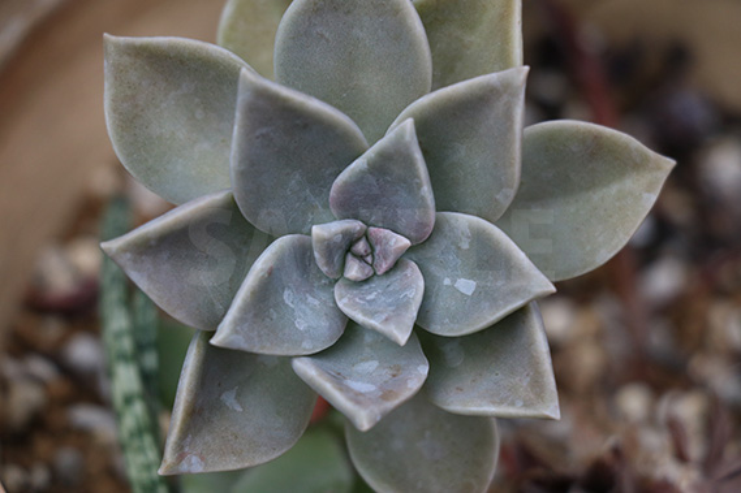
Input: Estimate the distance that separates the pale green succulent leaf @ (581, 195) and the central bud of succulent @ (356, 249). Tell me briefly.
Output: They're about 3.1 cm apart.
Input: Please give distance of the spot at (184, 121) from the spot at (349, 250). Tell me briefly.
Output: Somewhere around 2.8 cm.
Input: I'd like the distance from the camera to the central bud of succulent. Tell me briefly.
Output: It's 14.4 cm away.
